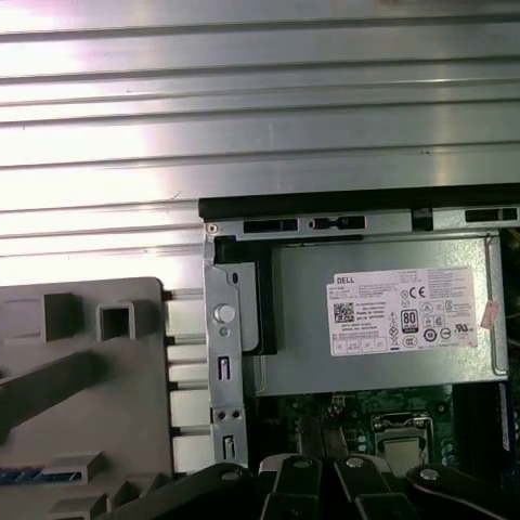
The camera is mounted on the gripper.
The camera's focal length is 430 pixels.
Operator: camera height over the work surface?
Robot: 0.377m
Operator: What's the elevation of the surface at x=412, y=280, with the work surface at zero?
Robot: 0.154m
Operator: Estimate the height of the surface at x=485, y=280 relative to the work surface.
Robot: 0.154m
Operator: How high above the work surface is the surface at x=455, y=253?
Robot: 0.154m
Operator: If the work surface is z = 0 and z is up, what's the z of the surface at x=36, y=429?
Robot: 0.000m
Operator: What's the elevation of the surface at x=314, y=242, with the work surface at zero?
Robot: 0.155m
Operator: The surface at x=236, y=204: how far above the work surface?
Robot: 0.167m
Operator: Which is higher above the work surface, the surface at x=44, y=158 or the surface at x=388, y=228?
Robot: the surface at x=388, y=228
